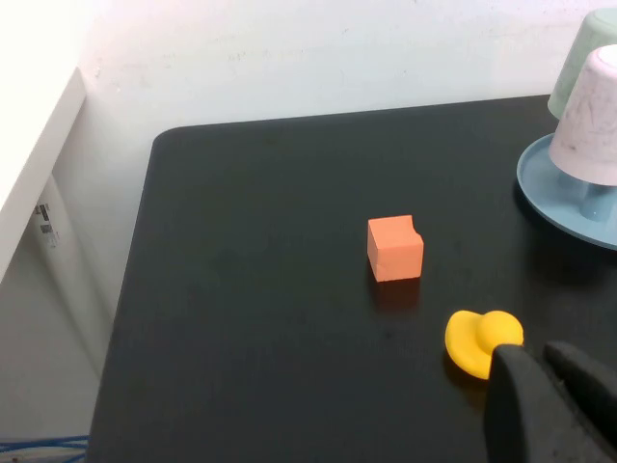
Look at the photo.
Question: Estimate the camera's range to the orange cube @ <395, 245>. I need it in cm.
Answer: 47.2

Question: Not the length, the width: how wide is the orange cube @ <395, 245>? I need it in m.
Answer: 0.049

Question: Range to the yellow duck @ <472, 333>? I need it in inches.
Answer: 16.2

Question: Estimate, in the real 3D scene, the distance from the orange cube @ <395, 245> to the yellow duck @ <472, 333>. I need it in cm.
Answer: 9.6

